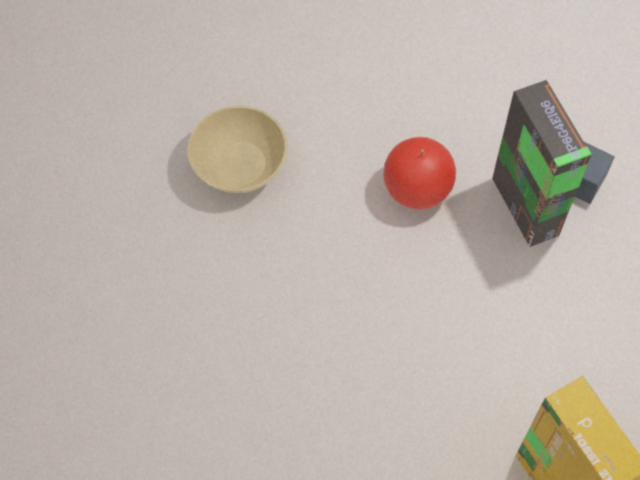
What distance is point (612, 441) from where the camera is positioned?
0.947 meters

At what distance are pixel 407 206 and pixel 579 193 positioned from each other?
7.57 inches

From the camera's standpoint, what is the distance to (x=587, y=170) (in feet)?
4.003

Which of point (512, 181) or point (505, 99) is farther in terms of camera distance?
point (505, 99)

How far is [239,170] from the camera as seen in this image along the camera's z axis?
1.271 m

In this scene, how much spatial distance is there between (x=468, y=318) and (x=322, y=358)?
160 millimetres

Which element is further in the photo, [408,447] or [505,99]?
[505,99]

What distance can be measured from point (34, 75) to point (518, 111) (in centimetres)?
58.0

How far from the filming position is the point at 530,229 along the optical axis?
3.950ft

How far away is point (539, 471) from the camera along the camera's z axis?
3.530ft

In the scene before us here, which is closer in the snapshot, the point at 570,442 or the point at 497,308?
the point at 570,442

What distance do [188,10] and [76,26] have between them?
5.37 inches

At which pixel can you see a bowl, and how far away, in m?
(237, 149), 1.283 m

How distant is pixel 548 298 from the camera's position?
47.26 inches

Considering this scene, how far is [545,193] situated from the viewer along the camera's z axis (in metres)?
1.126

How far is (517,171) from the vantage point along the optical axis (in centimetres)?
118.0

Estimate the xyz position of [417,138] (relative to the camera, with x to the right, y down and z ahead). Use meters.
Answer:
(0.105, -0.109, 1.216)

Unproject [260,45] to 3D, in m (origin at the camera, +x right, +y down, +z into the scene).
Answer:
(-0.071, -0.232, 1.353)
